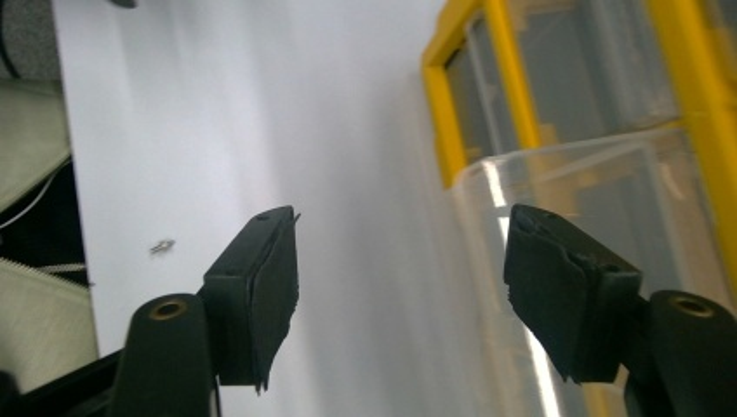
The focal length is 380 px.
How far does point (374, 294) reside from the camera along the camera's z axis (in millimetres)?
313

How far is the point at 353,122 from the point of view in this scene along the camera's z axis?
331 millimetres

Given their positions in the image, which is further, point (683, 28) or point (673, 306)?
point (683, 28)

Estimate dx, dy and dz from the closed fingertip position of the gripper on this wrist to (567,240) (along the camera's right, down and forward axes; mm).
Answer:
(34, 0, -32)

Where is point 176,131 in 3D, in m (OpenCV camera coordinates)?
(-0.153, -0.062, 0.301)

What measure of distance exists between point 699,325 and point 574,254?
21 millimetres

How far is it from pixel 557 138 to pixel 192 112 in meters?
0.269

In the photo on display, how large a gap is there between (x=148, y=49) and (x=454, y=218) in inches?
11.49

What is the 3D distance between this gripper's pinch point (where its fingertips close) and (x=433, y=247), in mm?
223

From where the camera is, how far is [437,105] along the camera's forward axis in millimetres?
325

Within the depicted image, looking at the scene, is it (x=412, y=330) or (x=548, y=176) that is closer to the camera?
(x=548, y=176)

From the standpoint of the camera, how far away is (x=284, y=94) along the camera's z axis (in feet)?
1.059

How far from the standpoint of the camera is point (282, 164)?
12.35 inches

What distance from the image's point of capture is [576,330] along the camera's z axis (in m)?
0.072

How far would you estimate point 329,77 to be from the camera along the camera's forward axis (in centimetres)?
33.3

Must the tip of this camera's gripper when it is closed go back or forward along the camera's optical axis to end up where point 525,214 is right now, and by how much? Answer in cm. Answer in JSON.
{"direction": "back", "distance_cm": 1.9}

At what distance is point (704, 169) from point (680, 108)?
0.96 inches

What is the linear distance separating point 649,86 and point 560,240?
0.378ft

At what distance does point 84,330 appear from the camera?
0.284m

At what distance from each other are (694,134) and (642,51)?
0.040 meters

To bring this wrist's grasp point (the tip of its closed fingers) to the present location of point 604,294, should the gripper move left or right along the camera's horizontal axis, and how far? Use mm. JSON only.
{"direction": "right", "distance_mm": 34}

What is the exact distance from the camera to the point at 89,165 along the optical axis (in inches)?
11.21

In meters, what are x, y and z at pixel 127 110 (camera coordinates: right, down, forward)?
(-0.189, -0.077, 0.296)

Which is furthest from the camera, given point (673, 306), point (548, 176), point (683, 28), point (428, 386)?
point (428, 386)

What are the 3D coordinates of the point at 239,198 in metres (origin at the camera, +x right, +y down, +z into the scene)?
(-0.103, -0.007, 0.303)

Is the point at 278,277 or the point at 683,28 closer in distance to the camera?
the point at 278,277

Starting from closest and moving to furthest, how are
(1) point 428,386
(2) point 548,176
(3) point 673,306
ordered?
(3) point 673,306 → (2) point 548,176 → (1) point 428,386
